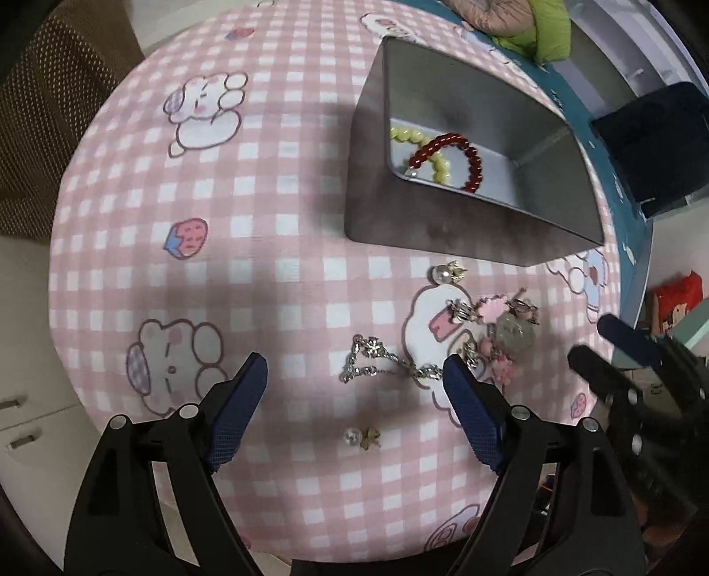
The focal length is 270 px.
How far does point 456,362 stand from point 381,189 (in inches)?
2.90

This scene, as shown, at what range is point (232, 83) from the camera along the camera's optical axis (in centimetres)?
13.9

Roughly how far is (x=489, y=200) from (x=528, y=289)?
4.67 inches

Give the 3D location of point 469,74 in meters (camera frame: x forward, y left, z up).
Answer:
(0.108, -0.064, 0.118)

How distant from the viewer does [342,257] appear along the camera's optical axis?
14.1 cm

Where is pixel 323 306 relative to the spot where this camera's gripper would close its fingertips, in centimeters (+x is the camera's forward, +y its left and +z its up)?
(0.4, 1.6, 2.4)

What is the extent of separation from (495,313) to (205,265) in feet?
0.56

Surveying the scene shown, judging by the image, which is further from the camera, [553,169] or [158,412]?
[553,169]

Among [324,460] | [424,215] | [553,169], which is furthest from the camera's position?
[553,169]

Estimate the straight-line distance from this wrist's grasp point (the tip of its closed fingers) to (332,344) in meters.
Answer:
0.01

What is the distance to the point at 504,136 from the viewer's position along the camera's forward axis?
0.515ft

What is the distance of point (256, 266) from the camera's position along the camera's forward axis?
130mm

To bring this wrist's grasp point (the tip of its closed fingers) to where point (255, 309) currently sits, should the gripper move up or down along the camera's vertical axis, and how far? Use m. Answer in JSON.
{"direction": "up", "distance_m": 0.023}

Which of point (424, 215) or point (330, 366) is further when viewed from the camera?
point (330, 366)

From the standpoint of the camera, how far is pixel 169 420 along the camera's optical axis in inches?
2.46

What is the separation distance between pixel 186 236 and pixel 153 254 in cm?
2.2

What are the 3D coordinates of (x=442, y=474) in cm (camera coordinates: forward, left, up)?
(13.6, -5.5, -12.1)

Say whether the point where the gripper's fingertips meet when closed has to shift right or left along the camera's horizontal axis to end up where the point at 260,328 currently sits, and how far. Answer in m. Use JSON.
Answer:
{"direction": "left", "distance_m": 0.046}

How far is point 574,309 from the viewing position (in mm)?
181

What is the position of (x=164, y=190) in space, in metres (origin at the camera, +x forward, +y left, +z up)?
(0.121, 0.110, 0.054)

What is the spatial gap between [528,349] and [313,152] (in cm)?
19.4

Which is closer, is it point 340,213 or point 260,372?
point 260,372

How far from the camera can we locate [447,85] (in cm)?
12.1

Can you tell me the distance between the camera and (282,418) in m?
0.12

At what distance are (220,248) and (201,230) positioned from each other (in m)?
0.01

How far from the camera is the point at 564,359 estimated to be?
172 mm

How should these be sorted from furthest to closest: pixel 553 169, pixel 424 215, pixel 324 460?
pixel 553 169, pixel 324 460, pixel 424 215
